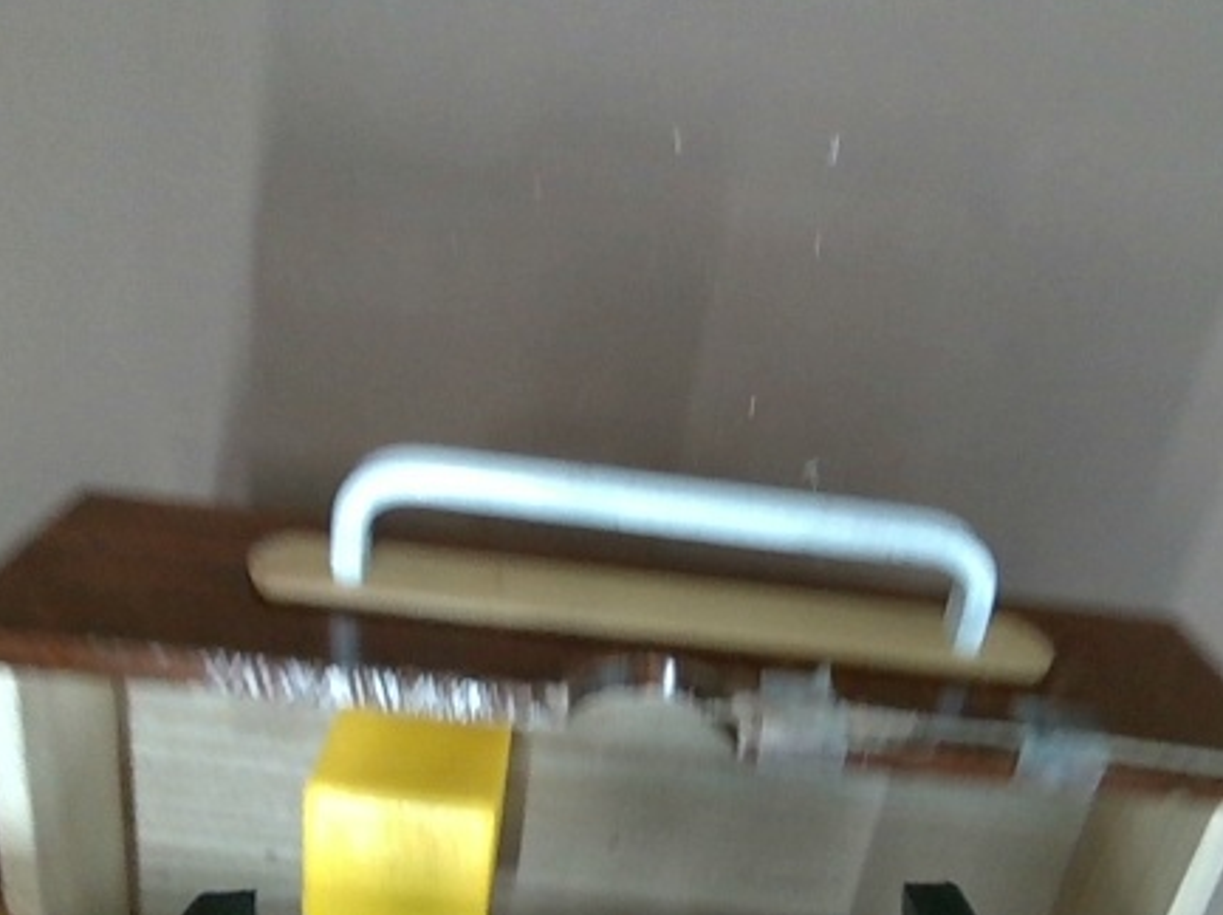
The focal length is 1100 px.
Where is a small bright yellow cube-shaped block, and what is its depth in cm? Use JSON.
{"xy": [405, 789], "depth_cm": 28.0}
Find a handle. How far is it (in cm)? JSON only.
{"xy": [405, 475], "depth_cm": 25.8}
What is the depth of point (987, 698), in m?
0.265
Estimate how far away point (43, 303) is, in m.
0.386
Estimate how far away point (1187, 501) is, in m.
0.434
